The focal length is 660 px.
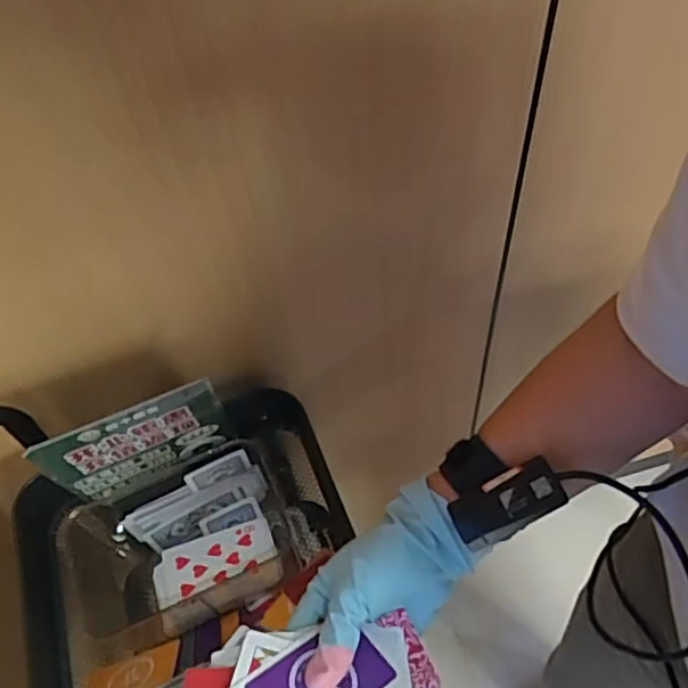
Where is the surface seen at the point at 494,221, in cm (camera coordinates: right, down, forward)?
(13.9, -11.3, 60.7)

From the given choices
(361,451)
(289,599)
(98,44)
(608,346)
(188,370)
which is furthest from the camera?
(361,451)

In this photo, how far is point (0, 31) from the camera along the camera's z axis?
1.209ft

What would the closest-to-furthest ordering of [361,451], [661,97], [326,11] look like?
[326,11] < [661,97] < [361,451]

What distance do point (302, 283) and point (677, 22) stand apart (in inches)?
14.14

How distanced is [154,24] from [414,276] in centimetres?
33.6

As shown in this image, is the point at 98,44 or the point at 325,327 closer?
the point at 98,44

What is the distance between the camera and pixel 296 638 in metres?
0.44

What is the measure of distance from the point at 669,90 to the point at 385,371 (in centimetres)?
40.1

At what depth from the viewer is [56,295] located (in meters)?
0.56

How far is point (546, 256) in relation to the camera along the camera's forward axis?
2.196 ft

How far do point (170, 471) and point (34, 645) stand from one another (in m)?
0.18

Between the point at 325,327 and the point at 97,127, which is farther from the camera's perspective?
the point at 325,327

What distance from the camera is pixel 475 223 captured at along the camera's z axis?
0.60 m

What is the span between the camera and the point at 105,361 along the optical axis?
629 mm

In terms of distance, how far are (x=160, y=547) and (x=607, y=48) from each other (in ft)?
1.88

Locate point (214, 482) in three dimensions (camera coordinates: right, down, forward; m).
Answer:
(-0.122, 0.131, 0.622)

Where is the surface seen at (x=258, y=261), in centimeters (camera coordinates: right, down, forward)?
(-7.5, -7.2, 57.4)

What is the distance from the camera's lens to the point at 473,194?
56.3 cm

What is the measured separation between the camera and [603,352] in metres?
0.43

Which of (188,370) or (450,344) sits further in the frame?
(450,344)

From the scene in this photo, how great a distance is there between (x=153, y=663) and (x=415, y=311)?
1.362 feet

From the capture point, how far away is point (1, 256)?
513 mm
